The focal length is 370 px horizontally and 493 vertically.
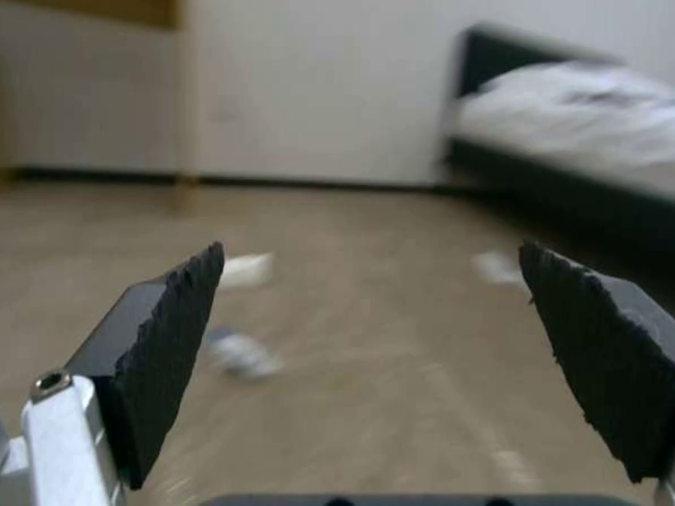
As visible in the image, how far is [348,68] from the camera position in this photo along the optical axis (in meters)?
2.160

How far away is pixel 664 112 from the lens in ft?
4.409

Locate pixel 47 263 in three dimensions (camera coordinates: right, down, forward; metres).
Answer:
(-0.887, 0.024, 1.130)

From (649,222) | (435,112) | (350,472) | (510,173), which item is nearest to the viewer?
(350,472)

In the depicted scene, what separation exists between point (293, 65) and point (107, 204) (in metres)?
1.083

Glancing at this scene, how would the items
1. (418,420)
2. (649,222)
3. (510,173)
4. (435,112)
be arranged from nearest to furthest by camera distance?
(418,420) < (649,222) < (510,173) < (435,112)

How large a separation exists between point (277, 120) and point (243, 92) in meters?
0.214

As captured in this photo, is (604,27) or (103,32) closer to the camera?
(103,32)

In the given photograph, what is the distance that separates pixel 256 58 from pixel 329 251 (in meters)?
1.020

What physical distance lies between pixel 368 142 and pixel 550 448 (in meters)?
1.767

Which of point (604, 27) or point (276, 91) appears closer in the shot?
point (276, 91)

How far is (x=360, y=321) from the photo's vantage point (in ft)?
3.557

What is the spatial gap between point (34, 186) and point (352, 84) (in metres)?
1.635

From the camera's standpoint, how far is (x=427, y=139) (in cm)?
242.5

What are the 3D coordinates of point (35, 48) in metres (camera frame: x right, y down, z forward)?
(-1.350, -0.687, 1.664)

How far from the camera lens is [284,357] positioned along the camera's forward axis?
2.952ft

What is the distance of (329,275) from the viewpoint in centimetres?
130.7

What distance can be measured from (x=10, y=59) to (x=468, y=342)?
6.834 feet

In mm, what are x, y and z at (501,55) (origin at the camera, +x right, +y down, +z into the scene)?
(1077, -977, 2388)

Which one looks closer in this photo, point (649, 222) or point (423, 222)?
point (649, 222)

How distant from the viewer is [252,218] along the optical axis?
1.692 m

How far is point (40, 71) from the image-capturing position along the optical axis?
1690 millimetres

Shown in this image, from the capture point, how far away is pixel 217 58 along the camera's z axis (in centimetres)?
193.6
